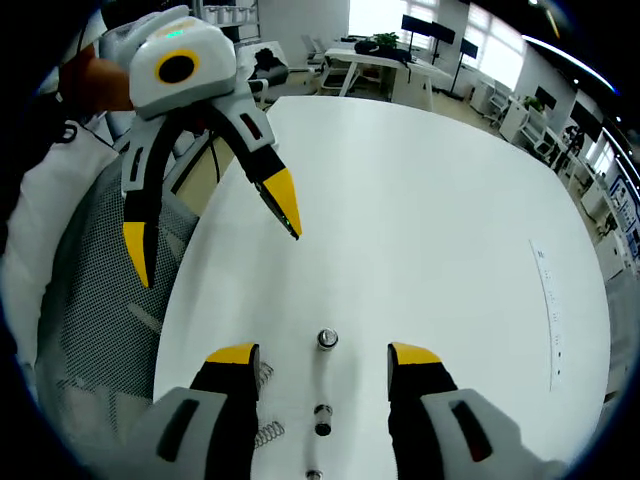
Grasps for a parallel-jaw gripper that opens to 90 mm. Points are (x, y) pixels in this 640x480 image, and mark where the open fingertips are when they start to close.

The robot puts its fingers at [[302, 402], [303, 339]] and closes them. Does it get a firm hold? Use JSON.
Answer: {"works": false, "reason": "slips"}

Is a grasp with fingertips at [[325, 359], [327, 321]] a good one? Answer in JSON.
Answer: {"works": true}

